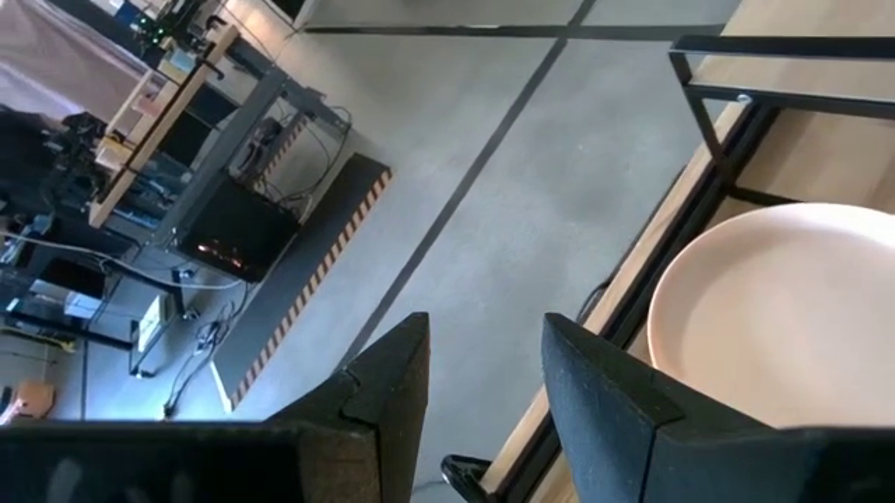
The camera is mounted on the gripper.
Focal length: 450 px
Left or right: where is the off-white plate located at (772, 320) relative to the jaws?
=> right
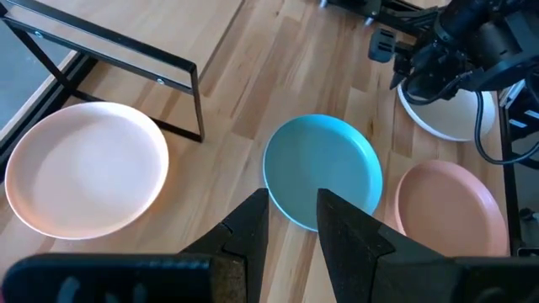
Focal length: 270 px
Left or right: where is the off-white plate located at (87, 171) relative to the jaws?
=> left
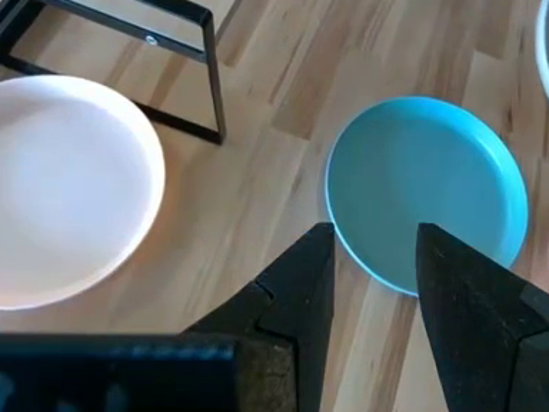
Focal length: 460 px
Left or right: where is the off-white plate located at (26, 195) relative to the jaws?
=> left
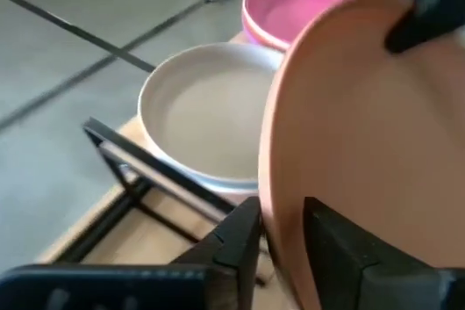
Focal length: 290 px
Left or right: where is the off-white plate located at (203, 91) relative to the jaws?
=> left
